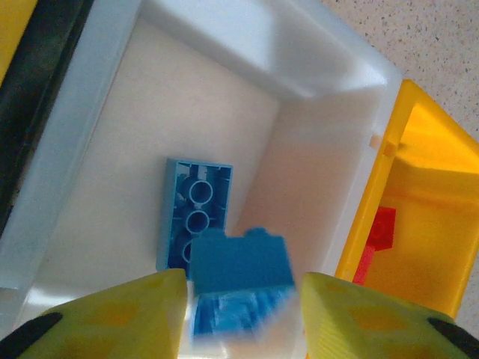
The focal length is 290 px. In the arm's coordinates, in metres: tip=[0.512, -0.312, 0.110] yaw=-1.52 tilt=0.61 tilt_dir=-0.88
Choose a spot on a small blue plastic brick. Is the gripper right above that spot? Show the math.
Small blue plastic brick: pixel (239, 259)
Spot straight below the gripper: (243, 286)
Error right in the picture ≈ 0.001 m
Error up in the picture ≈ 0.007 m
Picture right, in the arm's axes = (cos(yaw), sin(yaw)) = (cos(-1.52), sin(-1.52)) = (0.051, -0.999)
Picture up, in the arm's axes = (-sin(yaw), cos(yaw)) = (0.999, 0.051)
Move = error right * picture right + error up * picture up = 0.001 * (0.051, -0.999) + 0.007 * (0.999, 0.051) = (0.007, -0.001) m
New position = tip + move = (0.512, -0.312) + (0.007, -0.001) = (0.519, -0.313) m
Distance to move = sqrt(0.007^2 + (-0.001)^2) = 0.007 m
Lined up (within 0.02 m)? 0.007 < 0.02, so yes
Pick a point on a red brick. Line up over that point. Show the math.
Red brick: pixel (382, 232)
Spot straight below the gripper: (243, 286)
Error right in the picture ≈ 0.156 m
Error up in the picture ≈ -0.022 m, ignoring height (the point only appears above the landing spot because of the viewpoint)
Picture right, in the arm's axes = (cos(yaw), sin(yaw)) = (cos(-1.52), sin(-1.52)) = (0.051, -0.999)
Picture up, in the arm's axes = (-sin(yaw), cos(yaw)) = (0.999, 0.051)
Move = error right * picture right + error up * picture up = 0.156 * (0.051, -0.999) + (-0.022) * (0.999, 0.051) = (-0.014, -0.157) m
New position = tip + move = (0.512, -0.312) + (-0.014, -0.157) = (0.498, -0.469) m
Distance to move = sqrt((-0.014)^2 + (-0.157)^2) = 0.158 m
Lined up to begin with (within 0.02 m)? 0.158 >= 0.02, so no
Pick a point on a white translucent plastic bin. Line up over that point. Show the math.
White translucent plastic bin: pixel (225, 45)
Spot straight below the gripper: (243, 286)
Error right in the picture ≈ 0.028 m, ignoring height (the point only appears left of the landing spot because of the viewpoint)
Error up in the picture ≈ 0.098 m
Picture right, in the arm's axes = (cos(yaw), sin(yaw)) = (cos(-1.52), sin(-1.52)) = (0.051, -0.999)
Picture up, in the arm's axes = (-sin(yaw), cos(yaw)) = (0.999, 0.051)
Move = error right * picture right + error up * picture up = 0.028 * (0.051, -0.999) + 0.098 * (0.999, 0.051) = (0.099, -0.023) m
New position = tip + move = (0.512, -0.312) + (0.099, -0.023) = (0.611, -0.335) m
Distance to move = sqrt(0.099^2 + (-0.023)^2) = 0.102 m
Lined up to begin with (within 0.02 m)? 0.102 >= 0.02, so no
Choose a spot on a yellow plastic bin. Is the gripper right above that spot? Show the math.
Yellow plastic bin: pixel (419, 171)
Spot straight below the gripper: (243, 286)
Error right in the picture ≈ 0.179 m
Error up in the picture ≈ 0.025 m
Picture right, in the arm's axes = (cos(yaw), sin(yaw)) = (cos(-1.52), sin(-1.52)) = (0.051, -0.999)
Picture up, in the arm's axes = (-sin(yaw), cos(yaw)) = (0.999, 0.051)
Move = error right * picture right + error up * picture up = 0.179 * (0.051, -0.999) + 0.025 * (0.999, 0.051) = (0.034, -0.178) m
New position = tip + move = (0.512, -0.312) + (0.034, -0.178) = (0.546, -0.490) m
Distance to move = sqrt(0.034^2 + (-0.178)^2) = 0.181 m
Lined up (within 0.02 m)? 0.181 >= 0.02, so no
